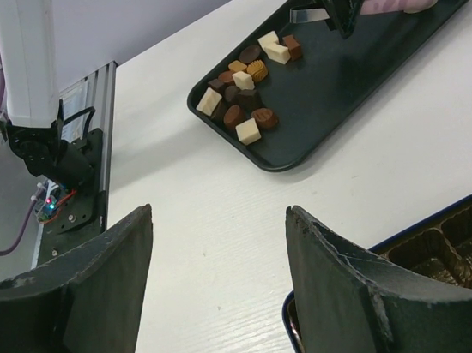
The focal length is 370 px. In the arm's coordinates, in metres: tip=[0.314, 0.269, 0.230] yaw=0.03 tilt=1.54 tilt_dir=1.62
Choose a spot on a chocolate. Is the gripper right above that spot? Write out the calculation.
Chocolate: at (263, 114)
Spot straight below the gripper: (333, 336)
Offset right in the picture ≈ -0.039 m
Offset up in the picture ≈ 0.266 m
Picture right, in the arm's axes = (cos(yaw), sin(yaw)) = (cos(0.03), sin(0.03)) = (1.000, 0.030)
Picture up, in the arm's axes = (-sin(yaw), cos(yaw)) = (-0.030, 1.000)
Move = offset right × picture right + offset up × picture up = -0.039 × (1.000, 0.030) + 0.266 × (-0.030, 1.000) = (-0.047, 0.265) m
New position = tip + move = (0.314, 0.269) + (-0.047, 0.265) = (0.267, 0.534) m
Length of the move = √((-0.047)² + 0.265²) = 0.269 m
Lined up (within 0.02 m)? 0.269 ≥ 0.02, so no
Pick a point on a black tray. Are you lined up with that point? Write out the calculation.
Black tray: at (316, 88)
Spot straight below the gripper: (333, 336)
Offset right in the picture ≈ 0.031 m (measured in the arm's xy plane; from this camera angle, the point appears left of the landing spot)
Offset up in the picture ≈ 0.295 m
Picture right, in the arm's axes = (cos(yaw), sin(yaw)) = (cos(0.03), sin(0.03)) = (1.000, 0.030)
Picture up, in the arm's axes = (-sin(yaw), cos(yaw)) = (-0.030, 1.000)
Move = offset right × picture right + offset up × picture up = 0.031 × (1.000, 0.030) + 0.295 × (-0.030, 1.000) = (0.022, 0.296) m
New position = tip + move = (0.314, 0.269) + (0.022, 0.296) = (0.336, 0.565) m
Length of the move = √(0.022² + 0.296²) = 0.297 m
Lined up (within 0.02 m)? 0.297 ≥ 0.02, so no
